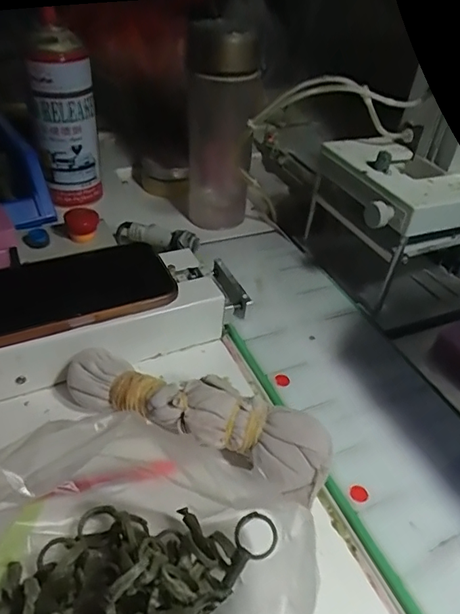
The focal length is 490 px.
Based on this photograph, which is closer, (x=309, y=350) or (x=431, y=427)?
(x=431, y=427)

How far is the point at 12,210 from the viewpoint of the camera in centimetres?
45.1

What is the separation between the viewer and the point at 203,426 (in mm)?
292

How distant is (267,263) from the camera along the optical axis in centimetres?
47.4

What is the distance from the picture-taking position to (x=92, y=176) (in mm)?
526

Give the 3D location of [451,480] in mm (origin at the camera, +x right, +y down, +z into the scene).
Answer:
(141, 110, 309)

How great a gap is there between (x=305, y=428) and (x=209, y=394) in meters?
0.062

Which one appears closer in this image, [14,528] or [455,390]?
[14,528]

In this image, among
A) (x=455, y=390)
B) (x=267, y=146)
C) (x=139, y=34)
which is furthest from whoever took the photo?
(x=139, y=34)

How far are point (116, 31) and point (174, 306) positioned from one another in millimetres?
518

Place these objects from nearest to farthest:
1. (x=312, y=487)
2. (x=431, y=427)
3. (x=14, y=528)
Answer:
(x=14, y=528) → (x=312, y=487) → (x=431, y=427)

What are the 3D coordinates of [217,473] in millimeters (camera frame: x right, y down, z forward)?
(-8, 99, 288)

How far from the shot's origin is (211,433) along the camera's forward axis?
0.955 ft

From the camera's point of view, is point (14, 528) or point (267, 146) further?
point (267, 146)

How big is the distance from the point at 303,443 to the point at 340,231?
0.304 metres

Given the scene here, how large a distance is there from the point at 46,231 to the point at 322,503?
33.1 cm

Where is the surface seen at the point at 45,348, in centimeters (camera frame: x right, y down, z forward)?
(-12.3, 2.7, 32.4)

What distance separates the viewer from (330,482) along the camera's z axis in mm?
298

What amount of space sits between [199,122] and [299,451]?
1.113ft

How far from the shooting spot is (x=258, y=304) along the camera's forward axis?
41.5 cm

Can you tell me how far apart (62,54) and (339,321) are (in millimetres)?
354

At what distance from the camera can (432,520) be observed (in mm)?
286

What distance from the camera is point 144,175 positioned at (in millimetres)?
605
